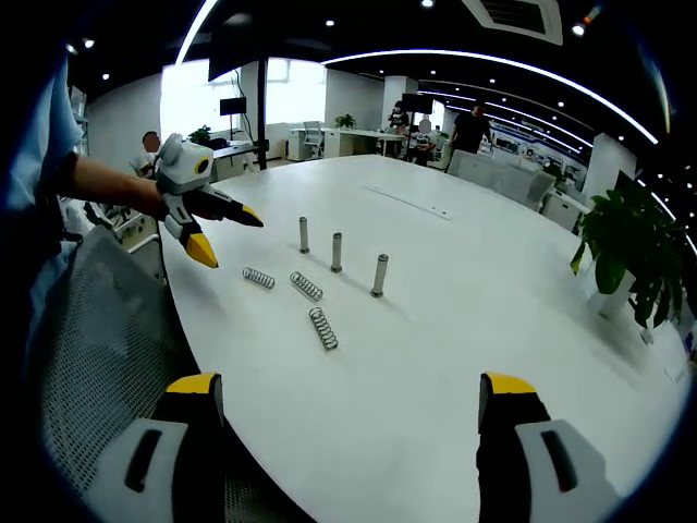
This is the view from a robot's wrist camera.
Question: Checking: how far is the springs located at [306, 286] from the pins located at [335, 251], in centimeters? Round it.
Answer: I'd say 6 cm.

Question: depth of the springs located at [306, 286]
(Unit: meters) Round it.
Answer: Looks like 0.29 m.

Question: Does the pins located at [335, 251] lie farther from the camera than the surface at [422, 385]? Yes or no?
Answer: yes

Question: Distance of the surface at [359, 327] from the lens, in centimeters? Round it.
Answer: It's 25 cm away.

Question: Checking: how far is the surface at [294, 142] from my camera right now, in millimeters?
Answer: Approximately 4114 mm.

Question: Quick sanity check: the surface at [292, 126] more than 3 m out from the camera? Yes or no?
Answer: yes

